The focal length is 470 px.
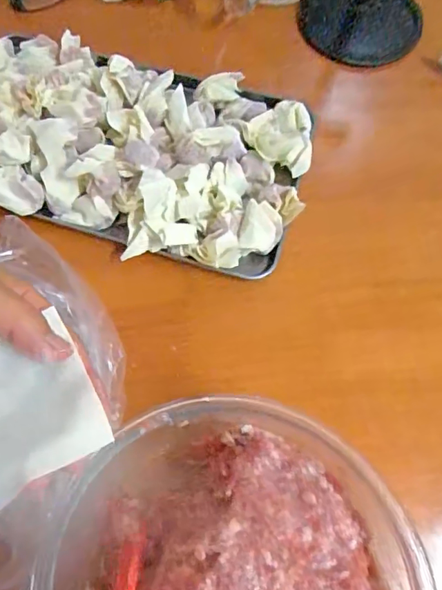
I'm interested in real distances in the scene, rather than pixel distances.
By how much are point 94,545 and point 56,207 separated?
0.216m

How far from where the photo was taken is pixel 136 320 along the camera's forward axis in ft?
1.005

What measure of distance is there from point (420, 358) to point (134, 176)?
0.722 feet

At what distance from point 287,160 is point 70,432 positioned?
24.6 cm

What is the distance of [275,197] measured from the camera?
0.333m

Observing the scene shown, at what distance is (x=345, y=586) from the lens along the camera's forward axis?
21.6 cm

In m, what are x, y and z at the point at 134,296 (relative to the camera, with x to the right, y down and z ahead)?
(-0.062, 0.003, 0.311)

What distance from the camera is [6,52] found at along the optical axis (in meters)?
0.362

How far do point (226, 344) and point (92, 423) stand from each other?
4.90 inches

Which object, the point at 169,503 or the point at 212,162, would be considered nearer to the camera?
the point at 169,503

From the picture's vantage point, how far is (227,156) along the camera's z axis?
1.117 feet

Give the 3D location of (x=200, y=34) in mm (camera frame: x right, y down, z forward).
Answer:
(-26, -236, 451)

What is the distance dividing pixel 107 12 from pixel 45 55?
4.20 inches

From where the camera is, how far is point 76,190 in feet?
1.053

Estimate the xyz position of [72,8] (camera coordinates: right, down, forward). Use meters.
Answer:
(-0.145, -0.265, 0.442)

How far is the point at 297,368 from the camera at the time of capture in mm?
310

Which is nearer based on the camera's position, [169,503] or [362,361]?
[169,503]

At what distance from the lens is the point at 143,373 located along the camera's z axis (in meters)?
0.296

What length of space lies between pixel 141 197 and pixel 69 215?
5.6 centimetres

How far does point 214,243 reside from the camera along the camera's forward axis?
1.024 ft
